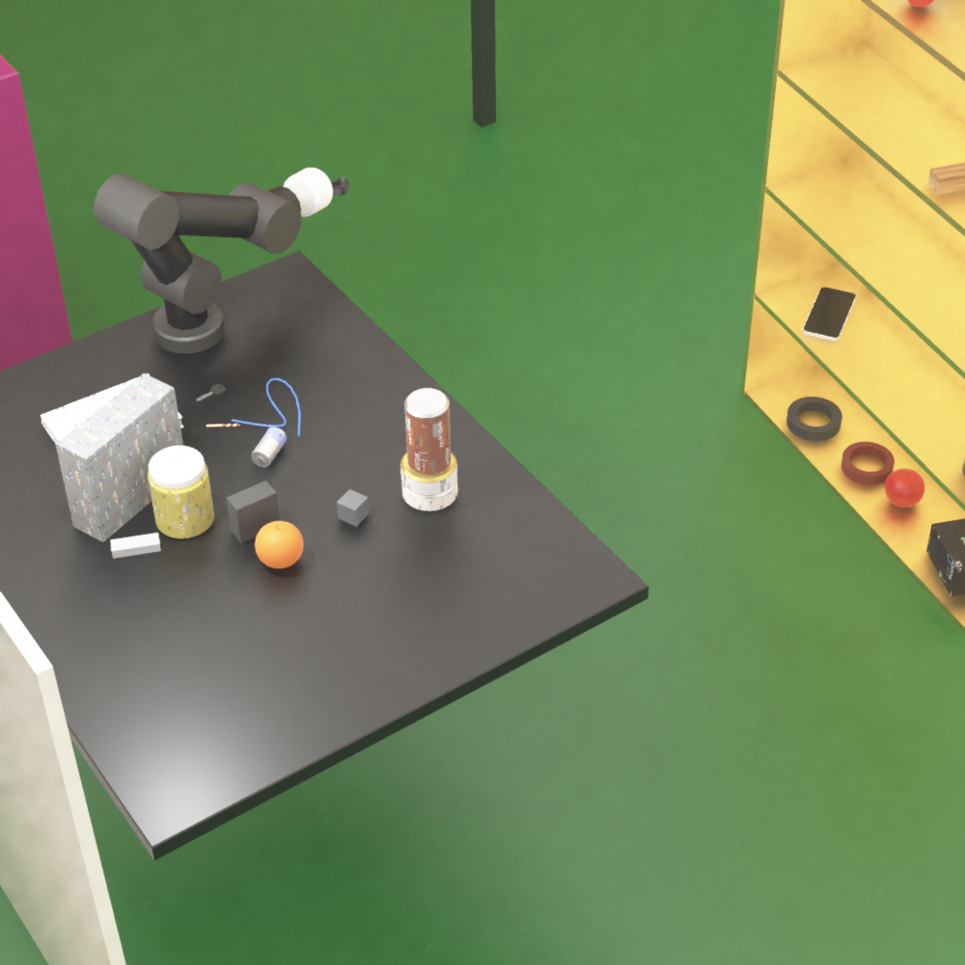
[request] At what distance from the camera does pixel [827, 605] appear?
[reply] ~3.73 meters
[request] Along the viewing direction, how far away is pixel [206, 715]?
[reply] ~2.71 meters
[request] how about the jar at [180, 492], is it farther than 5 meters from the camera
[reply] nope
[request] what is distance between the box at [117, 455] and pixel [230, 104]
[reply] ~2.32 meters
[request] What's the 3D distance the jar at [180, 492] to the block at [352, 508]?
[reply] ~0.26 meters
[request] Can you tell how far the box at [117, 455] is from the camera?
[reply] ~2.90 meters
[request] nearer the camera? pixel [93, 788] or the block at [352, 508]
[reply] the block at [352, 508]
